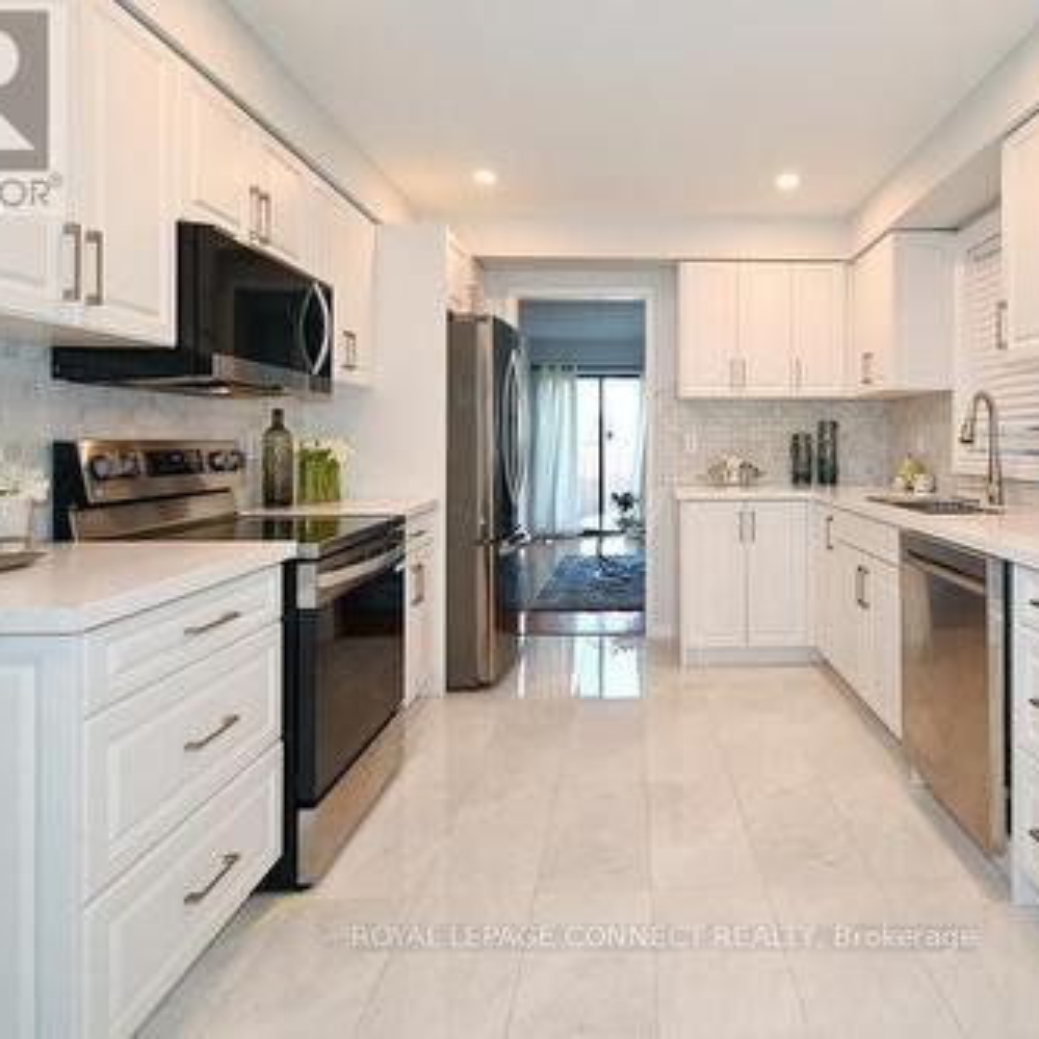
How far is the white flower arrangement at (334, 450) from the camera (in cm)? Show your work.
Opposite edges: (301, 439), (352, 456)
Real size ≈ 23.2 cm
Size in pixels = √((352 - 301)² + (456 - 439)²) = 54 px
Focal length ≈ 960 px
Distance = focal length · real size / size in pixels = 960 · 23.2 / 54 = 412.4 cm
